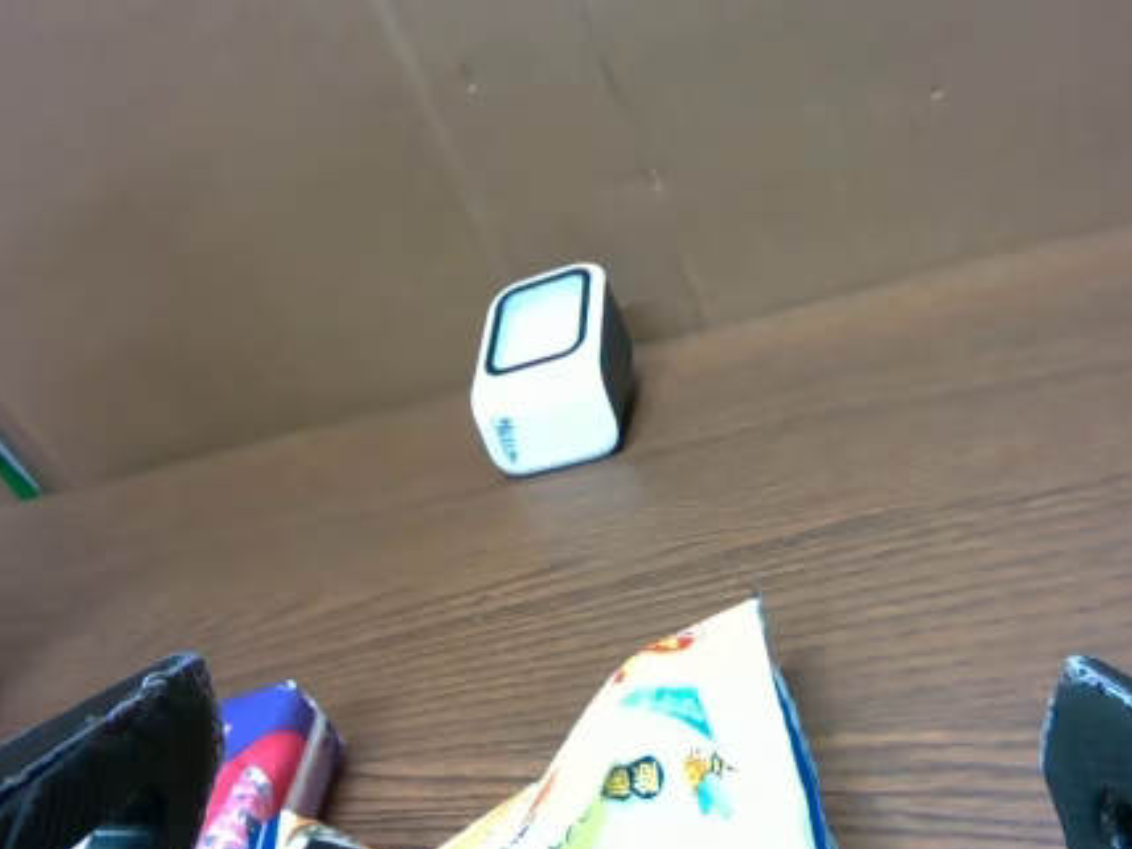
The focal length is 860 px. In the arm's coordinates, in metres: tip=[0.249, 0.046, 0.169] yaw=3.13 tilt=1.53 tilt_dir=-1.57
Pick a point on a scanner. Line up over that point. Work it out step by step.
Scanner: at (551, 368)
Spot straight below the gripper: below the image
Gap right in the image ~ -0.100 m
Gap up in the image ~ 0.407 m
Image right, in the arm's axes = (cos(yaw), sin(yaw)) = (cos(3.13), sin(3.13)) = (-1.000, 0.012)
Image up, in the arm's axes = (-sin(yaw), cos(yaw)) = (-0.012, -1.000)
Move = gap right * image right + gap up * image up = -0.100 * (-1.000, 0.012) + 0.407 * (-0.012, -1.000) = (0.095, -0.408) m
Target = tip + move = (0.249, 0.046) + (0.095, -0.408) = (0.344, -0.362) m
Distance to move = sqrt(0.095**2 + (-0.408)**2) = 0.419 m
Already lined up (within 0.02 m)? 0.419 >= 0.02, so no
